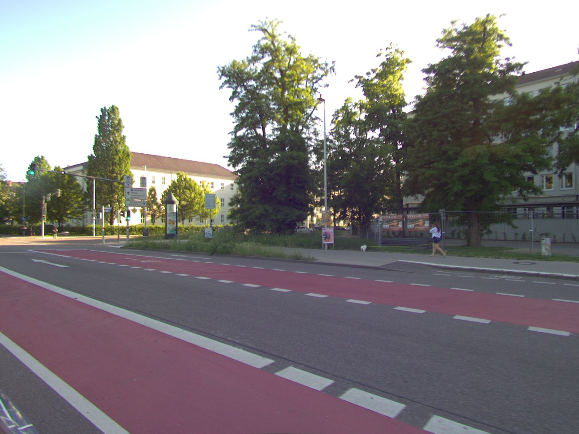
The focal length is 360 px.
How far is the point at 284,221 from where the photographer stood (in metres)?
28.1

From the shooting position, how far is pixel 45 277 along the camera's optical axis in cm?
1003

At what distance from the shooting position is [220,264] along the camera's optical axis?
47.6 ft

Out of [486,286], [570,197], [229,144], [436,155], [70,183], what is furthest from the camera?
[70,183]

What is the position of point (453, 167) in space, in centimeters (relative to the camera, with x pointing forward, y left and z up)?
(2261, -1019, 296)

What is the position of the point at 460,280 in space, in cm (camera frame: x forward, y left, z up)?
(1042, -489, -175)

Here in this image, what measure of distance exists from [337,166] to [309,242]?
5.39 m

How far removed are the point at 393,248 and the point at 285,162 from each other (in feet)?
35.2

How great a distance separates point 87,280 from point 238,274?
415 cm

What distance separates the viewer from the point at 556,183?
4085 centimetres

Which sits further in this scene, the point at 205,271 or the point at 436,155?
the point at 436,155

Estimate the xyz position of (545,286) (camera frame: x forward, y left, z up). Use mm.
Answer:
(9177, -6413, -1693)

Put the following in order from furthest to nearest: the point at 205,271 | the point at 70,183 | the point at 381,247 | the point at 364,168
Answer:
the point at 70,183 > the point at 364,168 > the point at 381,247 > the point at 205,271

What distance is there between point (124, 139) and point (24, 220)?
1975cm

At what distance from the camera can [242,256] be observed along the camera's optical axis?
18.4 m

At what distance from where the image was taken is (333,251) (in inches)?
790

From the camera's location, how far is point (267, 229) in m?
27.2

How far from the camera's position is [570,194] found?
3980 centimetres

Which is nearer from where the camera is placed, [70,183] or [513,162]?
[513,162]

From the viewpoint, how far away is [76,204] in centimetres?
5894

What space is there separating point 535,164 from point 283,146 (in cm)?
1799

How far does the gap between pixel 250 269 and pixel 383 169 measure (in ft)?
42.2

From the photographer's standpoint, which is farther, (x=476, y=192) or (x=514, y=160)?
(x=476, y=192)
